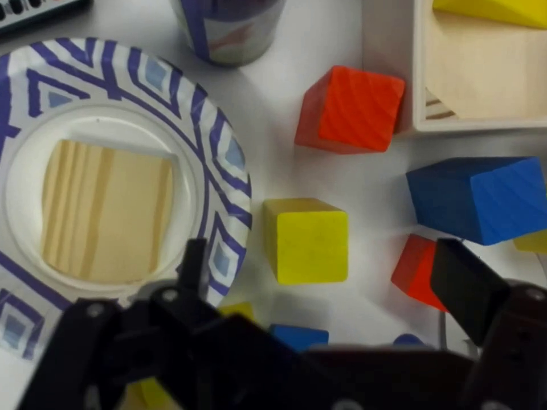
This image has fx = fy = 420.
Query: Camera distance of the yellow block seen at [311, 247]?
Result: Somewhere near 18.3 centimeters.
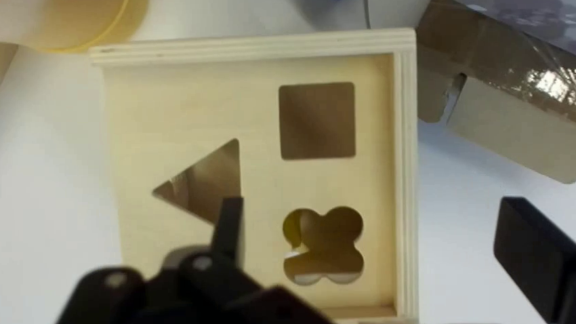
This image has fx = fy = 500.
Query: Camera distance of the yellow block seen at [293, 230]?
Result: Somewhere near 23.9 centimeters.
